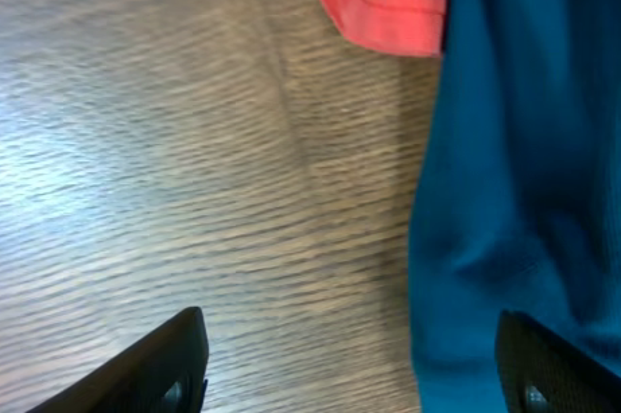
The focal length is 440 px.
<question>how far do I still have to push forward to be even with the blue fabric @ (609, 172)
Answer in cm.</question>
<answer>~3.0 centimeters</answer>
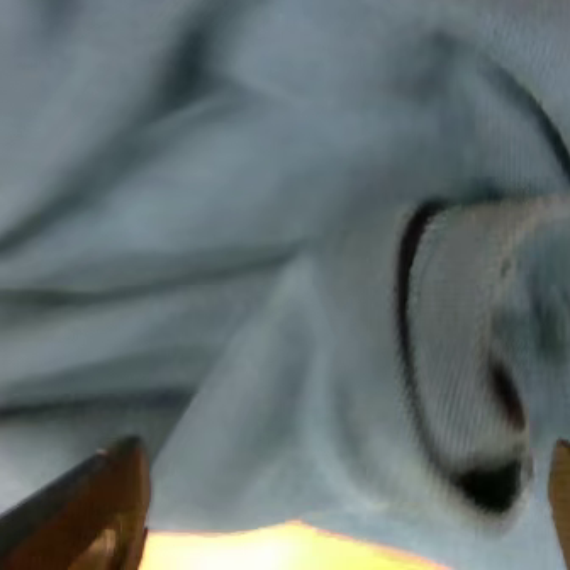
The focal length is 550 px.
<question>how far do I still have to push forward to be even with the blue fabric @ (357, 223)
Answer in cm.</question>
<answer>~6.7 centimeters</answer>
